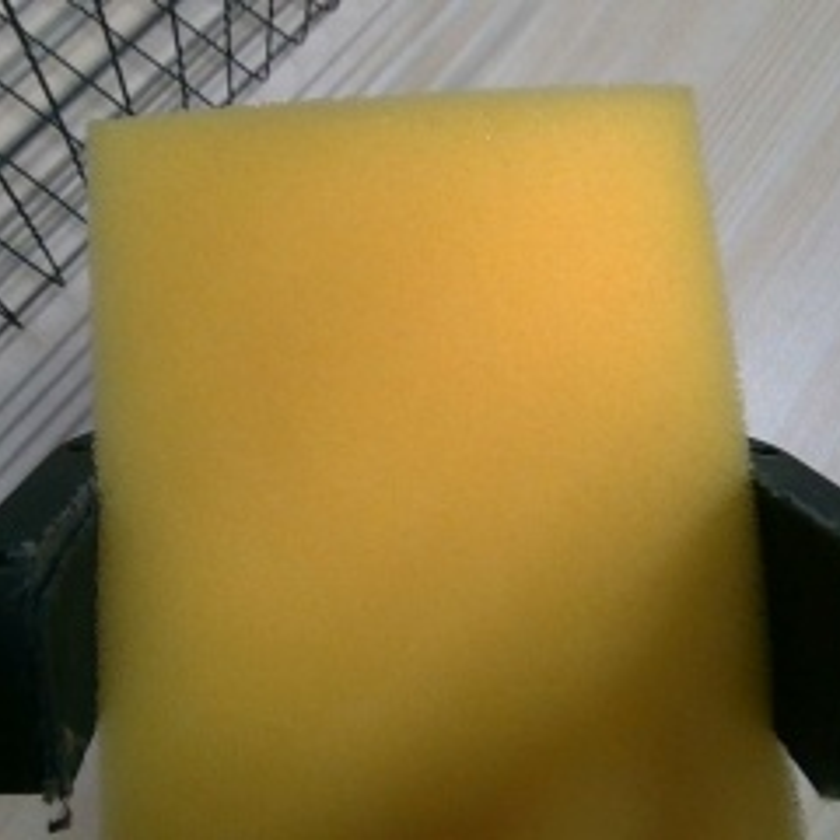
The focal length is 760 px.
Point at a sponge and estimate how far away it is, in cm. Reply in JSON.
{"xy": [414, 474], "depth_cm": 7.0}
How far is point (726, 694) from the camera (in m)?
0.071
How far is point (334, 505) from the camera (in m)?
0.070
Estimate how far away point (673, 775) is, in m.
0.070
